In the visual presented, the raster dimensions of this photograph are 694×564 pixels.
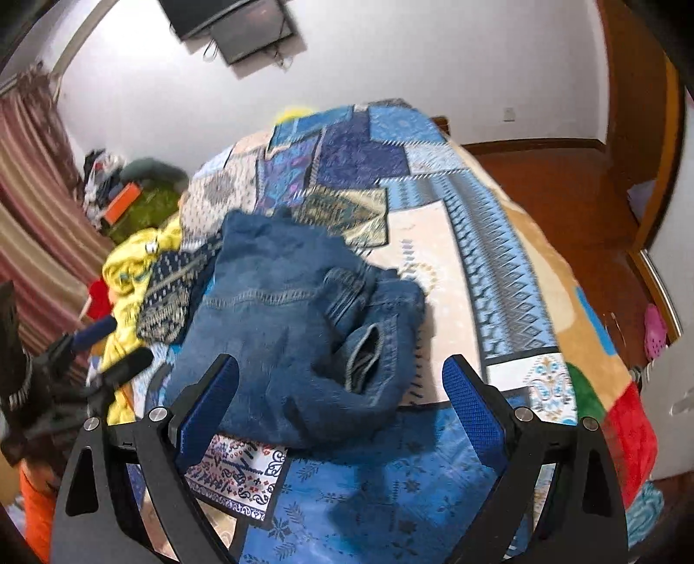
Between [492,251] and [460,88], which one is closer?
[492,251]

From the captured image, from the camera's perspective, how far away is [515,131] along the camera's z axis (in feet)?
3.892

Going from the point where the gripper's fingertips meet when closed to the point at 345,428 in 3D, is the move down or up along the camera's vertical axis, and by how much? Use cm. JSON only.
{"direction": "down", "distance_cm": 6.4}

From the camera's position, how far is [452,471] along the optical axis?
0.540 ft

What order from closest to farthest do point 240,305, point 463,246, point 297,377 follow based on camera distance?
point 297,377, point 240,305, point 463,246

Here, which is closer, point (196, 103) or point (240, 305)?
point (240, 305)

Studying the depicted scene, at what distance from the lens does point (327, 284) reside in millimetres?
238

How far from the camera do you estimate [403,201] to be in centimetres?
44.1

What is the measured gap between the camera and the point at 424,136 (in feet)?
1.936

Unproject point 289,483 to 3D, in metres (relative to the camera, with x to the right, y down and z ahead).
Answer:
(-0.040, 0.160, 0.173)

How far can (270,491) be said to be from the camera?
0.167 meters

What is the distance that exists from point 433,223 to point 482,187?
0.134 m

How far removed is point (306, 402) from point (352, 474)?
0.254 feet

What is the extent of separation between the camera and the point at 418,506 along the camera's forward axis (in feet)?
0.480

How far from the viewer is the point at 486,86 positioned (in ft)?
3.315

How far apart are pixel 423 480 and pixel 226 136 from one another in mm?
1764

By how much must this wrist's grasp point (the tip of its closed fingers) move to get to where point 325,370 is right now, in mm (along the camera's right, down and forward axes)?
(-11, 27, 68)

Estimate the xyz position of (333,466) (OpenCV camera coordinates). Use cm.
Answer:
(-0.4, 14.7, 18.5)

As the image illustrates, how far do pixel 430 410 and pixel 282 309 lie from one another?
165 mm

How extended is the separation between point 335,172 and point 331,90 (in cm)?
101.9

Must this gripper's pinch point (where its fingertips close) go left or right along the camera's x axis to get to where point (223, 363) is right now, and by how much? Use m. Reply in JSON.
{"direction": "left", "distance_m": 0.048}

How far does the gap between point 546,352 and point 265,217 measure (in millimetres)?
350

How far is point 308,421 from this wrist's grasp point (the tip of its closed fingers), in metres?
0.080

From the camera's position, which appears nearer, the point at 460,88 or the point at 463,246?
the point at 463,246

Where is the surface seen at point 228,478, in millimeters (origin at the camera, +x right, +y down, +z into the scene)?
(-99, 173, 182)

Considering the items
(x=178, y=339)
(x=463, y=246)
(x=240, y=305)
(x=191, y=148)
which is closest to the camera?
(x=240, y=305)

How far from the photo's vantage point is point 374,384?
17.7 cm
